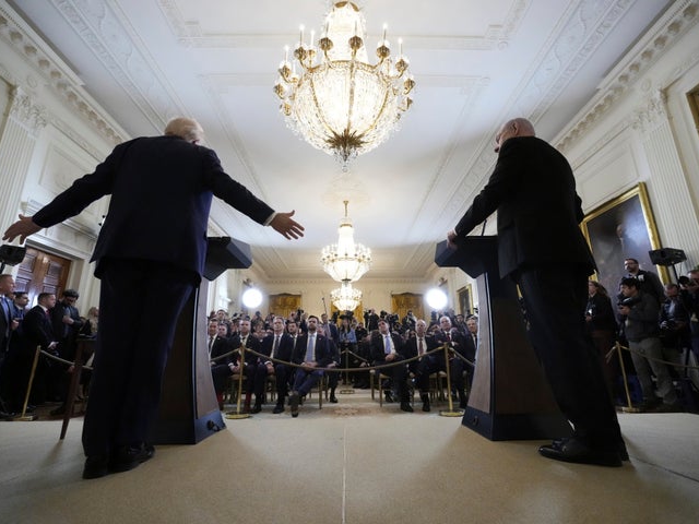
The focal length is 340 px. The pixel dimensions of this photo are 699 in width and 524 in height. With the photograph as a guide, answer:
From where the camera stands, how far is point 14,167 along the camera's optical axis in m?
4.25

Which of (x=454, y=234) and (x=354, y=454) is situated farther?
(x=454, y=234)

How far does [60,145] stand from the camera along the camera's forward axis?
5.08 meters

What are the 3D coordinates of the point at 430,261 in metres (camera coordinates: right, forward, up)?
(3.39, 14.13, 0.02)

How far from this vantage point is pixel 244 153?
265 inches

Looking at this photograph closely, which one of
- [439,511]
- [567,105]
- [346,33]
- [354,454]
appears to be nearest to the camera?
[439,511]

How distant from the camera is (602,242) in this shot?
5.38 m

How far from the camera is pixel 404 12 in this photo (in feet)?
13.6

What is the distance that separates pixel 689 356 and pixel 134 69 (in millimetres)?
8060

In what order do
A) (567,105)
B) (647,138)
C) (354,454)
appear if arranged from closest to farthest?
(354,454), (647,138), (567,105)

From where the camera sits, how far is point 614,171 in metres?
5.27

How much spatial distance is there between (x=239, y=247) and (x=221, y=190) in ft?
1.64

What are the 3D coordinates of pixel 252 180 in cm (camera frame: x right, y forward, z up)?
(-219, 769, 184)

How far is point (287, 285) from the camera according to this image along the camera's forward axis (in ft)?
54.1

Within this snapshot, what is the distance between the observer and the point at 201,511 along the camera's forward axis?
843 mm

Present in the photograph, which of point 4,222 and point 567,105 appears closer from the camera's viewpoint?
point 4,222

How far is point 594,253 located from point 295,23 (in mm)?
5641

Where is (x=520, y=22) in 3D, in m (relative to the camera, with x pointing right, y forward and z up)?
(2.12, 4.21, 2.98)

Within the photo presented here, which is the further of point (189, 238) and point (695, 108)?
point (695, 108)

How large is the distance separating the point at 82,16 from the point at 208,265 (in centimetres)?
436

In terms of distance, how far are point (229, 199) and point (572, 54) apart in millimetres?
5349

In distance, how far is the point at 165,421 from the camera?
162 cm

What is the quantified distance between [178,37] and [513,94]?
4.91m
